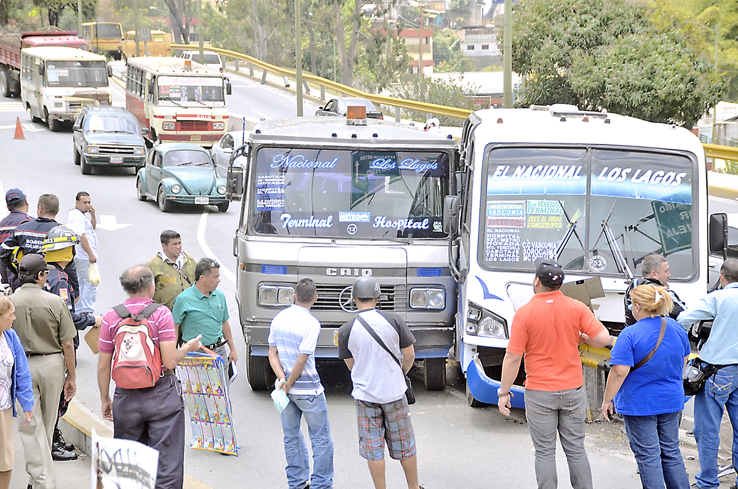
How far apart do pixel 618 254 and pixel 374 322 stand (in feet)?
9.91

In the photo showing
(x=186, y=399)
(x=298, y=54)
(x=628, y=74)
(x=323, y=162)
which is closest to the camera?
(x=186, y=399)

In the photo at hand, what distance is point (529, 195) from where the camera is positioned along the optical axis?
834cm

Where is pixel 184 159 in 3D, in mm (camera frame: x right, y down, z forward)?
(-4559, -2101, 21312)

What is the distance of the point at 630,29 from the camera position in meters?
26.9

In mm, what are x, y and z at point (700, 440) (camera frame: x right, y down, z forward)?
(2530, 1494, 6578)

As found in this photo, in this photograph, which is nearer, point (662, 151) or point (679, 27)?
point (662, 151)

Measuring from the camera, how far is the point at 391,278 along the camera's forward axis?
29.2 feet

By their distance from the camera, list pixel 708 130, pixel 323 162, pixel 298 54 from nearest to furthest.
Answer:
pixel 323 162, pixel 298 54, pixel 708 130

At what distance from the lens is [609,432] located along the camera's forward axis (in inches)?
324

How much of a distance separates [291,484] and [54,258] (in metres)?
3.27

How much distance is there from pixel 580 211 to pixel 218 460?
4.08 meters

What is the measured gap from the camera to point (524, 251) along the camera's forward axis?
27.2ft

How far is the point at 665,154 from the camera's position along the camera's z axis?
27.2 ft

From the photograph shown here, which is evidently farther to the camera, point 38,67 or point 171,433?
point 38,67

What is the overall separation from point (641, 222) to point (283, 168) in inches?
147

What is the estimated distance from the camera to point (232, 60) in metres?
65.2

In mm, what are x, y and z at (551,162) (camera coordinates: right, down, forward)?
(1775, -793, 8352)

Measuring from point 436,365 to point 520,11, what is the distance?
828 inches

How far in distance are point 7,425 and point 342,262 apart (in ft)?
12.4

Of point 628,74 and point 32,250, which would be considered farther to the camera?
point 628,74

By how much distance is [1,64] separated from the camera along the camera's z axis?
1820 inches

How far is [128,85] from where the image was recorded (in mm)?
32594
